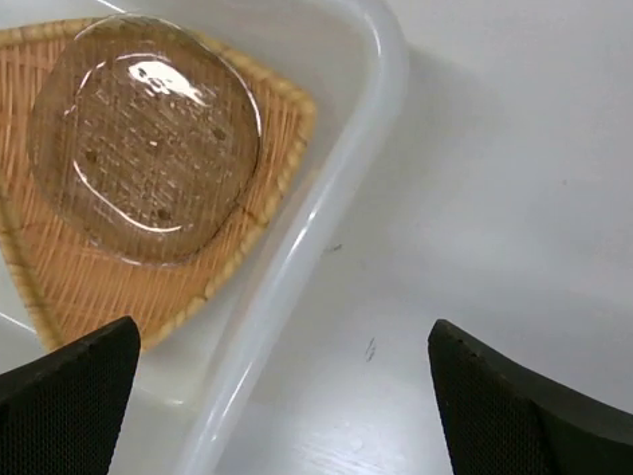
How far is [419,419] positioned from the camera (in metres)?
0.371

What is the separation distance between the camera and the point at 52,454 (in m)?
0.096

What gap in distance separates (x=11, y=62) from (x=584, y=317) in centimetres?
40.8

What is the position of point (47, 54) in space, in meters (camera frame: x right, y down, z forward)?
(-0.169, -0.115, 0.329)

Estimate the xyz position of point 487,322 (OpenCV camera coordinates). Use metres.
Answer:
(0.117, 0.059, 0.361)

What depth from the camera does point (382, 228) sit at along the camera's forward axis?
1.175ft

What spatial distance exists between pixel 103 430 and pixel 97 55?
27.5cm

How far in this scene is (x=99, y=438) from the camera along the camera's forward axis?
0.389 ft

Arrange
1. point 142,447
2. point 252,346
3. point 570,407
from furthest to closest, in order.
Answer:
point 142,447
point 252,346
point 570,407

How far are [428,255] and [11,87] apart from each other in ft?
0.955

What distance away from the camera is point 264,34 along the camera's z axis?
1.046ft

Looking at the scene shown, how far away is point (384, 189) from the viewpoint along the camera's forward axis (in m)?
0.356

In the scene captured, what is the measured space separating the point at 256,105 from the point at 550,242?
21.2cm

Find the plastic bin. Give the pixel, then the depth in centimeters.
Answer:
(334,199), 24.3 centimeters

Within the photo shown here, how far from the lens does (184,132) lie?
32.6cm

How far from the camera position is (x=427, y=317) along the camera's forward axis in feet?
1.190

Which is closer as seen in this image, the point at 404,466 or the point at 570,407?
the point at 570,407

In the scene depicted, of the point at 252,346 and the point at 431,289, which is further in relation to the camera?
the point at 431,289
